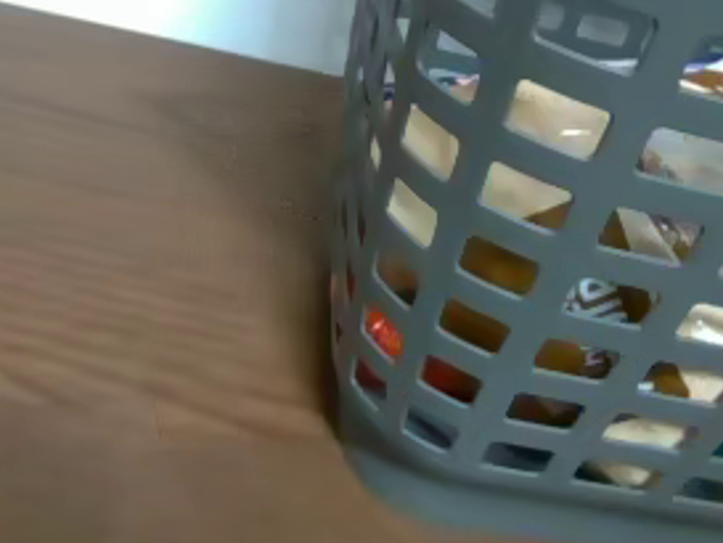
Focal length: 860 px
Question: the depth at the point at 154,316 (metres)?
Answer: 0.365 metres

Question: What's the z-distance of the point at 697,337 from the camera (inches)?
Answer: 9.7 inches

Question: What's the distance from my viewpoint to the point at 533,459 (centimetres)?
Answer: 28.9 centimetres

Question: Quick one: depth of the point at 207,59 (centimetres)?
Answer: 58.9 centimetres

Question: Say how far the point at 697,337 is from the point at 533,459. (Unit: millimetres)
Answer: 72 millimetres

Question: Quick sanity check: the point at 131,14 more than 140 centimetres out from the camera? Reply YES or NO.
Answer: NO

